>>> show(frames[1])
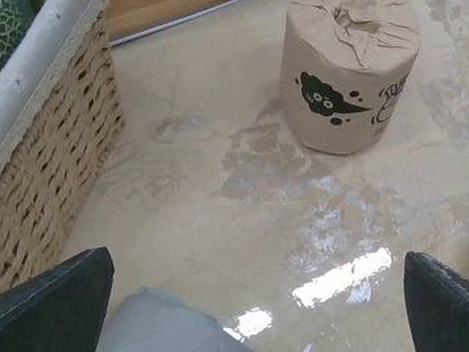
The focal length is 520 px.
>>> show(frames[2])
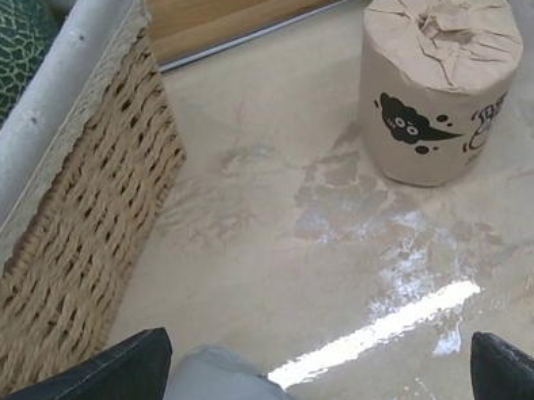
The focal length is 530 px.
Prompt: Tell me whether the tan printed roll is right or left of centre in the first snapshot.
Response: right

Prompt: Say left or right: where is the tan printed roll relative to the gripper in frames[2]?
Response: right

